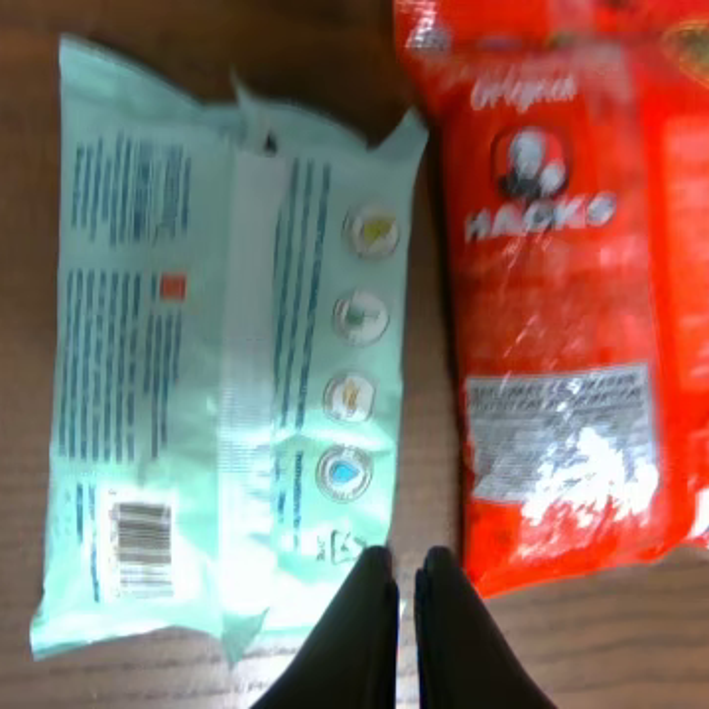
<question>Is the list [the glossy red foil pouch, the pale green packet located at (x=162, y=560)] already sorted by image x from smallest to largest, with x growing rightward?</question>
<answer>no</answer>
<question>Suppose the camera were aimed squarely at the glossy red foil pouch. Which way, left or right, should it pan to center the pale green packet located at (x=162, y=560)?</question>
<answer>left</answer>
